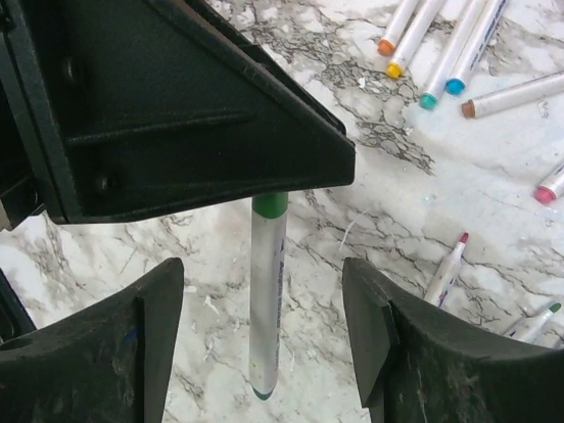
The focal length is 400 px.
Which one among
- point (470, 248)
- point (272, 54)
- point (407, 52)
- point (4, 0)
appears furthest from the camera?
point (272, 54)

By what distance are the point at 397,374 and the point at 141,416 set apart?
6.3 cm

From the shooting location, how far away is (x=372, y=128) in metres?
0.312

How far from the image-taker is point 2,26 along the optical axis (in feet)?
0.280

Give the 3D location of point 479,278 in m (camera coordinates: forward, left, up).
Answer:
(0.272, -0.135, -0.046)

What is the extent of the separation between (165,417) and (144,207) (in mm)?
310

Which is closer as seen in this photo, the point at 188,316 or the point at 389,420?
the point at 389,420

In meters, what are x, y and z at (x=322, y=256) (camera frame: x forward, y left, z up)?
(0.315, -0.032, -0.036)

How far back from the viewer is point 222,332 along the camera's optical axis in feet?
1.117

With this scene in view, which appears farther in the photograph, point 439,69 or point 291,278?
point 291,278

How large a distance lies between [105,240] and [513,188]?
1.182 ft

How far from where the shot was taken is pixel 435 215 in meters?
0.287

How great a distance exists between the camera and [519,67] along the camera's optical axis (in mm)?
277

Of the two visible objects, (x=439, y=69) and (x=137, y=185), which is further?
(x=439, y=69)

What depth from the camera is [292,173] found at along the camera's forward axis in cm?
12.0

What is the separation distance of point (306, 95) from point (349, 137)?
7.59 inches

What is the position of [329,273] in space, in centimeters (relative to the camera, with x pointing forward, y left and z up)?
(31.1, -3.7, -4.8)

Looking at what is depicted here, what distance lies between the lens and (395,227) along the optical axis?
29.7cm

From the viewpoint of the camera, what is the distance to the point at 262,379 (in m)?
0.160

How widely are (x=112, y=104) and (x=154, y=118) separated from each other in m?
0.011

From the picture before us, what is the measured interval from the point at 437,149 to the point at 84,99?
0.250 metres

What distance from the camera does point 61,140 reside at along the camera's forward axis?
0.313ft

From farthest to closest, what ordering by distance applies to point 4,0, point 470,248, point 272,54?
point 272,54 → point 470,248 → point 4,0
